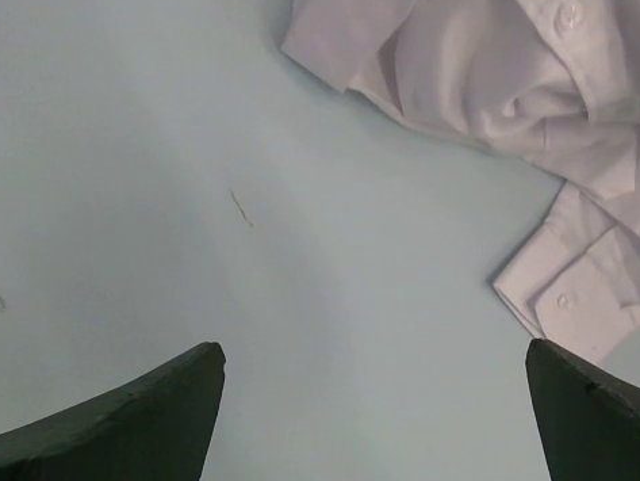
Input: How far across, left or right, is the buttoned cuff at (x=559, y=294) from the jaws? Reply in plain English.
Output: The left/right displacement of the buttoned cuff at (x=559, y=294) relative to the tool tip is 4.9 inches to the right.
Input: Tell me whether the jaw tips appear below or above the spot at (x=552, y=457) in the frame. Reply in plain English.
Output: The jaw tips appear above the spot at (x=552, y=457) in the frame.
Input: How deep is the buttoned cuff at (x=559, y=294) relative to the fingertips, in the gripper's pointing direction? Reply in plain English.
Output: To be level with the buttoned cuff at (x=559, y=294), the gripper must still advance 5.6 inches.
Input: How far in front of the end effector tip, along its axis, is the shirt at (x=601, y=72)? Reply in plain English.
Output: Looking down the gripper's axis, the fingertips are behind the shirt at (x=601, y=72) by 6.0 inches.
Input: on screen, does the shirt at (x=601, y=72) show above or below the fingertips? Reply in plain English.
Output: In the camera image, the shirt at (x=601, y=72) is above the fingertips.
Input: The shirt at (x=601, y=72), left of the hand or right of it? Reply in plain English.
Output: The shirt at (x=601, y=72) lies to the gripper's right.
